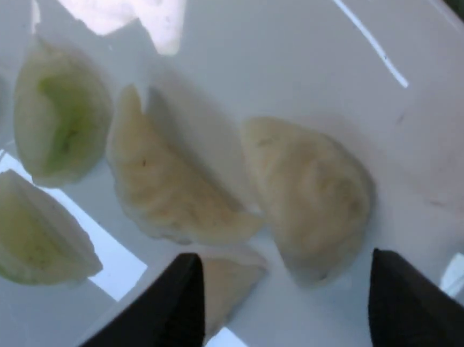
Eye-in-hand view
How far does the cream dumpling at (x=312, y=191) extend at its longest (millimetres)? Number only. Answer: 49
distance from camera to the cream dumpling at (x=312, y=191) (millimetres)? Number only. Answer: 141
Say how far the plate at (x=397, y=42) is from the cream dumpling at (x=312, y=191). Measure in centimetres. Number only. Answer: 4.7
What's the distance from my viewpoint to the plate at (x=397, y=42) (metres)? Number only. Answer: 0.129
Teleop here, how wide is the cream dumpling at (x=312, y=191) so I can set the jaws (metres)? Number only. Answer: 0.034
